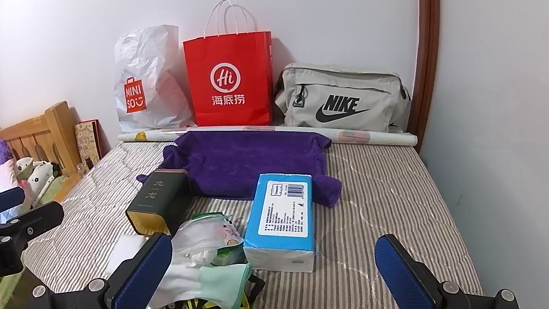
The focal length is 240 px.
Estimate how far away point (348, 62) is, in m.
0.674
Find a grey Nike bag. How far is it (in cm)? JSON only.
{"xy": [315, 95], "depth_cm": 60.1}
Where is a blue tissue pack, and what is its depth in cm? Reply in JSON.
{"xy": [278, 242], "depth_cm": 28.8}
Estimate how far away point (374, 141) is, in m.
0.586
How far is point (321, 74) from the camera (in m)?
0.596
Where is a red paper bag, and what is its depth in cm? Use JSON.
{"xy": [229, 69], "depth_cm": 59.9}
